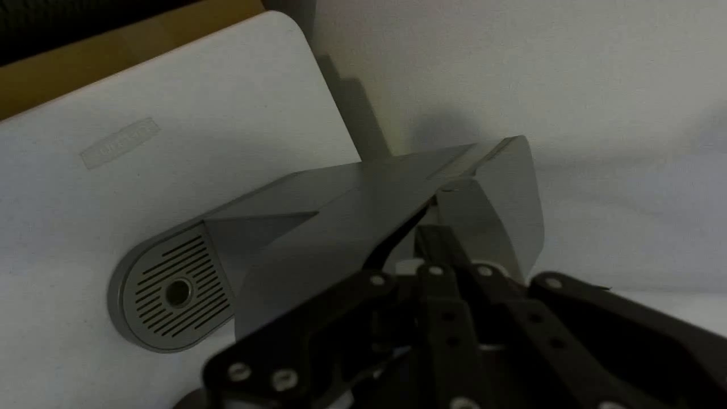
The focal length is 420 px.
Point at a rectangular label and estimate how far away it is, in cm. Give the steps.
Location: (134, 134)
Edge pixels: (84, 162), (156, 123)
Apparent size = √((156 − 84)² + (162 − 123)²) = 82 px
Physical size ≈ 7.3 cm
Distance = focal length × physical size ÷ apparent size = 420 × 7.3 ÷ 82 = 37.4 cm
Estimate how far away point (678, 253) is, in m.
0.661
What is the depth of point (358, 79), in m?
0.821
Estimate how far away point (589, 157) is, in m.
0.660
